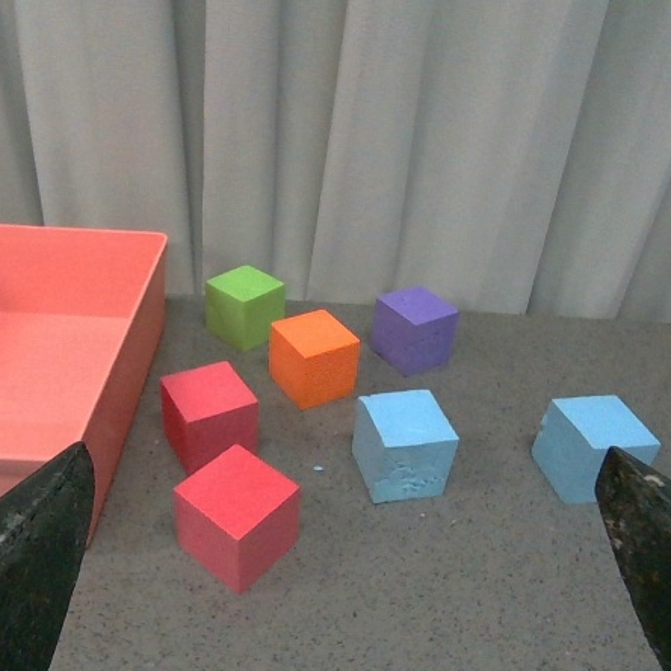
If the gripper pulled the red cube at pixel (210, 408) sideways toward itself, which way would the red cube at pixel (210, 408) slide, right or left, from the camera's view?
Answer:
right
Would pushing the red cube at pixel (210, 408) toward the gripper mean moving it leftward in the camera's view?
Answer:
no
